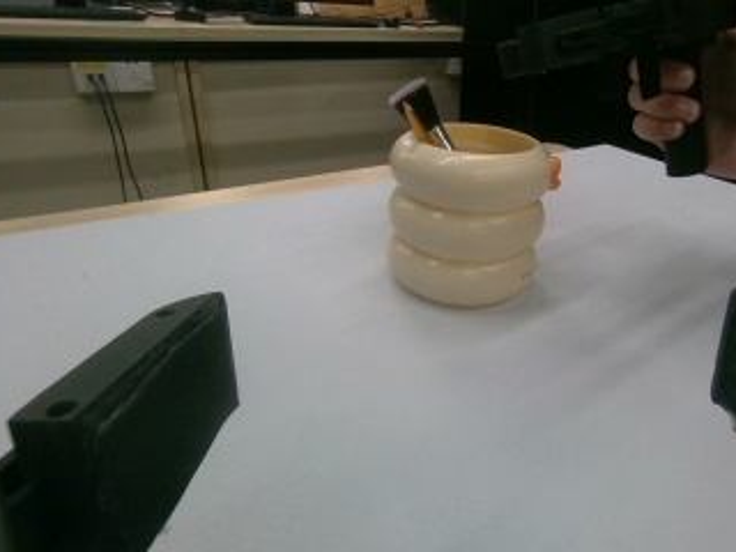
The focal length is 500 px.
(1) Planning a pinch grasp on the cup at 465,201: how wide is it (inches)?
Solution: Just about 3.8 in.
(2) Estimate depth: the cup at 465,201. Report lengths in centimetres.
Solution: The cup at 465,201 sits about 28.2 cm away.
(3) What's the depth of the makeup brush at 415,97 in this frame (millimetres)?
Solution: 291 mm from the camera.
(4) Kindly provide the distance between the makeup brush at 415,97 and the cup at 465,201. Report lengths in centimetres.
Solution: It's about 6.9 cm.
